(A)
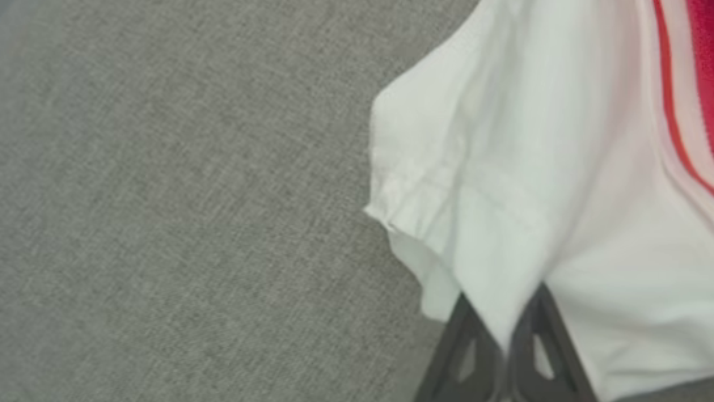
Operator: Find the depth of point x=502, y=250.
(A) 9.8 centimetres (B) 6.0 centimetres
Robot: (A)
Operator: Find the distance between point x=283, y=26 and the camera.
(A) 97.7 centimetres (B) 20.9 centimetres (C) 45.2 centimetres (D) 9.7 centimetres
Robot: (B)
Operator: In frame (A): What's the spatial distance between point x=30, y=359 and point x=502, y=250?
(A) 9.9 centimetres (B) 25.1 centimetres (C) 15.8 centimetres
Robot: (C)
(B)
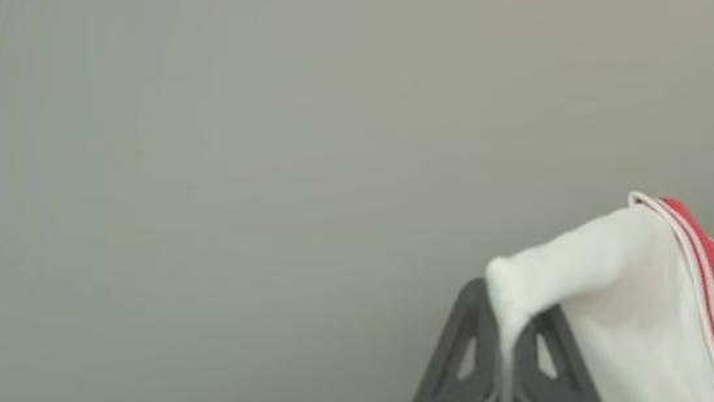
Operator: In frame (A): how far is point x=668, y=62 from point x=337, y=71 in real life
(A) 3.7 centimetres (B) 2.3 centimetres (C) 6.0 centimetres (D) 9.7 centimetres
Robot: (D)
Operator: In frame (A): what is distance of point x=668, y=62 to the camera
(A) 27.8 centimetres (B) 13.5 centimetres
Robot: (B)
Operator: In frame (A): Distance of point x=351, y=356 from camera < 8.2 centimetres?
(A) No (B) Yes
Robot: (A)
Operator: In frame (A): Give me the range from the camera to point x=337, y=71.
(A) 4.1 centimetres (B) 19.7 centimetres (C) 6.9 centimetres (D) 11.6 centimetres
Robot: (B)
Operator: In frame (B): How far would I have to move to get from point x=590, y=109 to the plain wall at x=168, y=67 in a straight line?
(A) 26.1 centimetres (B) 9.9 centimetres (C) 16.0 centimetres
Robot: (A)
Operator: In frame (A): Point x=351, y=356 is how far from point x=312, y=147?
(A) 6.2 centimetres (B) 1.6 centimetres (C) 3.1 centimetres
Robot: (A)
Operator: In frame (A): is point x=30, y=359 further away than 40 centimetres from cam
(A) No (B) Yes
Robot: (A)
